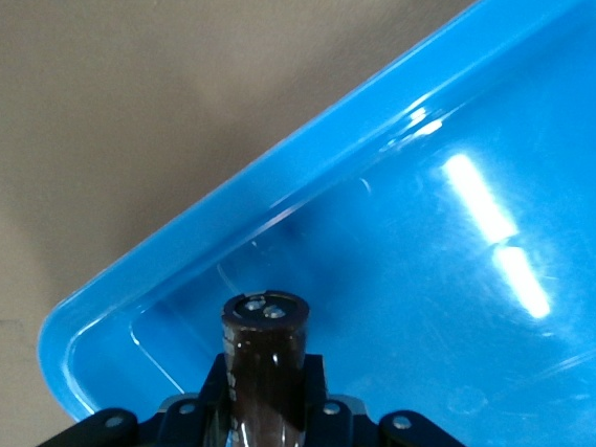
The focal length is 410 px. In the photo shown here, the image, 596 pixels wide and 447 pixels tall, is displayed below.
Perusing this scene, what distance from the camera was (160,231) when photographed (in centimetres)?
12.2

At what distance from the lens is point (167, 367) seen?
179 millimetres

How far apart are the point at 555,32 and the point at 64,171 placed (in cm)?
17.5

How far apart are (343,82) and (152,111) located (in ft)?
0.224

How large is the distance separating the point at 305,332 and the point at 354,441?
0.110 feet

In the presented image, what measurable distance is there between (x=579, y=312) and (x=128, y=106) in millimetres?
185

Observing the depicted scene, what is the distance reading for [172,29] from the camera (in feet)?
0.450

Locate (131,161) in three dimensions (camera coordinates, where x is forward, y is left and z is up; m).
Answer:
(0.154, 0.063, 0.023)

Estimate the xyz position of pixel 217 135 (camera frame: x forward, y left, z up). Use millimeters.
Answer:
(147, 29, 32)

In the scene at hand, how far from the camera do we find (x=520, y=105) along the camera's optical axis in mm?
132

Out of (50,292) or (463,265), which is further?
(50,292)

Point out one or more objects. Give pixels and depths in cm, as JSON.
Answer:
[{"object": "dark brown capacitor", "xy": [264, 381], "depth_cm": 12.1}]

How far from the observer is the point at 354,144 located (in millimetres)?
109

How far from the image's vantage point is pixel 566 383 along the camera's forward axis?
0.164 meters

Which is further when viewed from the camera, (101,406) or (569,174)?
(101,406)

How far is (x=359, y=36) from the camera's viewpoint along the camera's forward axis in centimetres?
13.2

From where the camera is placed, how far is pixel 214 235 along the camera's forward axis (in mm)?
121

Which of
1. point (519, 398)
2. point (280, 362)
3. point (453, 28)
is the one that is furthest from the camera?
point (519, 398)
